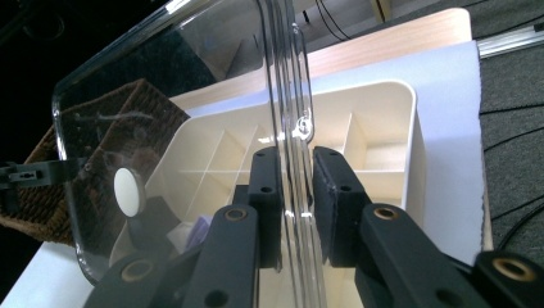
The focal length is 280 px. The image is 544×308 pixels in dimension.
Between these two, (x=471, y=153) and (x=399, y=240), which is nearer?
(x=399, y=240)

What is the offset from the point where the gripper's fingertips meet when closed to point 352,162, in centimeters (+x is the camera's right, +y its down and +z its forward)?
(6.3, 0.1, 13.5)

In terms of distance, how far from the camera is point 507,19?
3.500ft

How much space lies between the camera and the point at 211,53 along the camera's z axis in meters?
0.17

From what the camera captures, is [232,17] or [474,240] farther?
[474,240]

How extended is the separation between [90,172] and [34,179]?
0.171 ft

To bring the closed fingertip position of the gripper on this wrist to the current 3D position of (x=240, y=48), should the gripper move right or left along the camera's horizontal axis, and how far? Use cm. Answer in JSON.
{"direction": "left", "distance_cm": 2.7}

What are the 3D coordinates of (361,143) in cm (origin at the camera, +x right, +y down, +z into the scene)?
(8.5, -1.0, 26.6)

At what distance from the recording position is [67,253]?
52.6cm

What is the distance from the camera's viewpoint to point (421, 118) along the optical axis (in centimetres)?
26.5

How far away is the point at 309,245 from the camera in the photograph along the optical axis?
0.312 feet

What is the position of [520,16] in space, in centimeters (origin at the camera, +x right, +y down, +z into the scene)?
(93.5, -51.7, 104.5)

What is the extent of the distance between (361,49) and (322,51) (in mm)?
70

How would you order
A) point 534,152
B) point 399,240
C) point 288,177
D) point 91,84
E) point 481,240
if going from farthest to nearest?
point 534,152 → point 91,84 → point 481,240 → point 288,177 → point 399,240

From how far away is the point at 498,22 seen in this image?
3.555 ft

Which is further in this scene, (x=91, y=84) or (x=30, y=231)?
(x=30, y=231)

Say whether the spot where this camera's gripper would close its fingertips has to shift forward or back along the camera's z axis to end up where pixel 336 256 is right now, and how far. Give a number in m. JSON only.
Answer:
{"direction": "back", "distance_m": 0.032}

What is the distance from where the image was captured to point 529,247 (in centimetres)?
69.7

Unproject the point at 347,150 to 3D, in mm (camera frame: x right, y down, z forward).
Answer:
(65, -2, 241)

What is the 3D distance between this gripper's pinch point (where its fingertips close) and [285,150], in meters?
0.02

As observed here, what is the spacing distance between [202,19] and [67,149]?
0.741 feet

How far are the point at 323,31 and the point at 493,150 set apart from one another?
121.5cm

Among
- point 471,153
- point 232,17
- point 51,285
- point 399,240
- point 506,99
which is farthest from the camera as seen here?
point 506,99

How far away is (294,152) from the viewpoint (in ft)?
0.31

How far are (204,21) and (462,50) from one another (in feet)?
0.86

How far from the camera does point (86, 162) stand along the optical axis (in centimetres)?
27.6

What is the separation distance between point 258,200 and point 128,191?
0.21m
